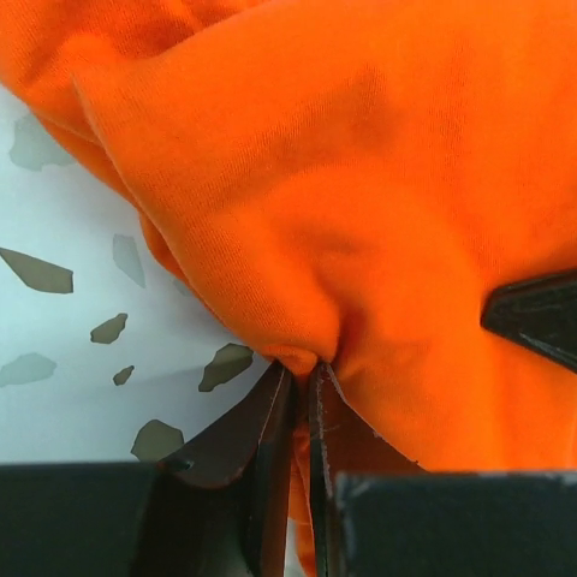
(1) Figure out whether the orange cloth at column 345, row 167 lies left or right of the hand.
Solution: right
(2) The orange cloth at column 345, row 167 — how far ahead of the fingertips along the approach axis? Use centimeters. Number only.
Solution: 1.4
